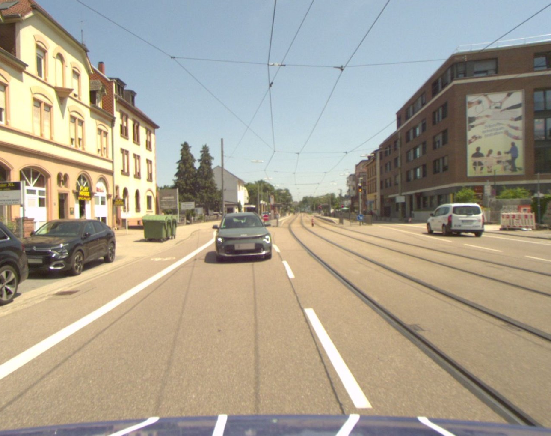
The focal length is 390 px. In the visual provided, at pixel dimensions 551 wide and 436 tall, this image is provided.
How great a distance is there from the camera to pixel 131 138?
34.8 m

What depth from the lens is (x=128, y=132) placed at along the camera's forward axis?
113 feet

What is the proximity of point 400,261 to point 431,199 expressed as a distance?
42920 millimetres

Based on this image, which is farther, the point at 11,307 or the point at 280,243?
the point at 280,243

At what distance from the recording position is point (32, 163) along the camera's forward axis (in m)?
19.7

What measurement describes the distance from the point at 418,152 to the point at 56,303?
57.1 meters

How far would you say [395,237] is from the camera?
2080cm

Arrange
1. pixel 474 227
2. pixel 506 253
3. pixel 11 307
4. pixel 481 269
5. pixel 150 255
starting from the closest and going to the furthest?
pixel 11 307 → pixel 481 269 → pixel 506 253 → pixel 150 255 → pixel 474 227

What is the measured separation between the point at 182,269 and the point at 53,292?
403 cm

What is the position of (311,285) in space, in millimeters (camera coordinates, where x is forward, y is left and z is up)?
(8306, -663, -1416)

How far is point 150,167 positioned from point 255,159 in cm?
1844

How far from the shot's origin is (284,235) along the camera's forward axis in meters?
23.5

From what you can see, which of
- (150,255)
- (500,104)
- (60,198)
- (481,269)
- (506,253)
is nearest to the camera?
(481,269)

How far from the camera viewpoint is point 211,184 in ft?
255

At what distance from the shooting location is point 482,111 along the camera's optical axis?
42.8 m

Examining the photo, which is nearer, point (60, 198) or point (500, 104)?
point (60, 198)

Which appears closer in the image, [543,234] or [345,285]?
[345,285]

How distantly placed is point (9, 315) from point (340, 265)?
26.6 ft

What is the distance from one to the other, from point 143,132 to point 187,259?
28.1 metres

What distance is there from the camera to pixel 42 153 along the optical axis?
20412mm

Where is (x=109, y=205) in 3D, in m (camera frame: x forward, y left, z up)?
(29.91, 13.63, 1.00)

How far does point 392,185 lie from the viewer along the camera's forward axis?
239ft

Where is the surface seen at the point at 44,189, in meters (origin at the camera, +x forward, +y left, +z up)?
(21.32, 13.74, 1.71)
